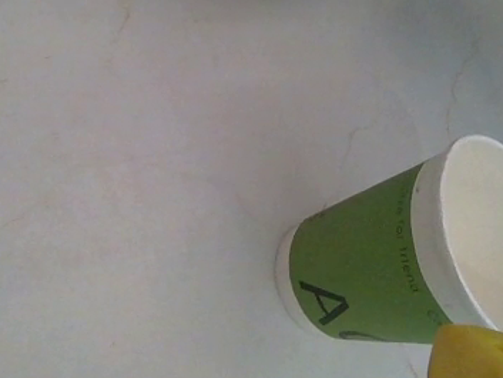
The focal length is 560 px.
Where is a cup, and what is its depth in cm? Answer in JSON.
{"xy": [403, 263], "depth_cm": 21.4}
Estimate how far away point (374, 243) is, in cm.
23.1
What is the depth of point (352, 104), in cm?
37.1
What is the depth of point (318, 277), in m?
0.26
